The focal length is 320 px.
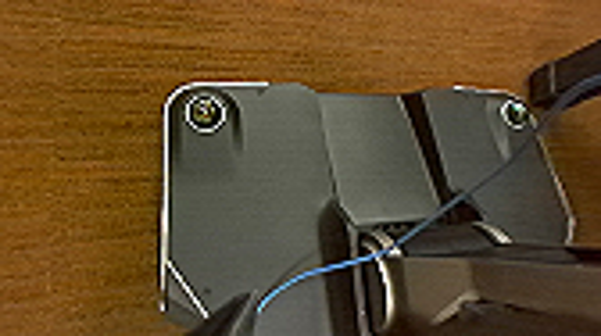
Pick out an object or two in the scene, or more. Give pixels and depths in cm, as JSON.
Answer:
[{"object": "wooden floor", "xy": [80, 180], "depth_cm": 64.7}]

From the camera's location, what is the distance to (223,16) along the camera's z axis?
789mm

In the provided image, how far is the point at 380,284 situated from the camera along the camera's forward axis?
1.155ft

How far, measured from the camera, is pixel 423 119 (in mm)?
553

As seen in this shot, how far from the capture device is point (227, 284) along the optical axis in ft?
1.276

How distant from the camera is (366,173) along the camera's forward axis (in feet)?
1.688

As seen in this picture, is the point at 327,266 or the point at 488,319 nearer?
the point at 488,319

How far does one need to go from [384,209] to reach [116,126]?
56.5cm

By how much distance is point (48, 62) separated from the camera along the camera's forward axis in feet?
2.206

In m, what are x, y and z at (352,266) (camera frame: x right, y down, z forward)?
(0.063, 0.118, 0.389)

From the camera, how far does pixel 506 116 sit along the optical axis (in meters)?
0.578

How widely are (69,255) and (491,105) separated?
0.834 metres

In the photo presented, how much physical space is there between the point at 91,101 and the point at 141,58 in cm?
14.1

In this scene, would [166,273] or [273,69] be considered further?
[273,69]

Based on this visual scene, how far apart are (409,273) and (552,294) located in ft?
0.426

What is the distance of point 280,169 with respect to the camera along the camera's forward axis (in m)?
0.450

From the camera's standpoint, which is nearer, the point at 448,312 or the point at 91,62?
the point at 448,312

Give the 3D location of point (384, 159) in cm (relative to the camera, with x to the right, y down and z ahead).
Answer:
(13.9, -1.5, 53.4)
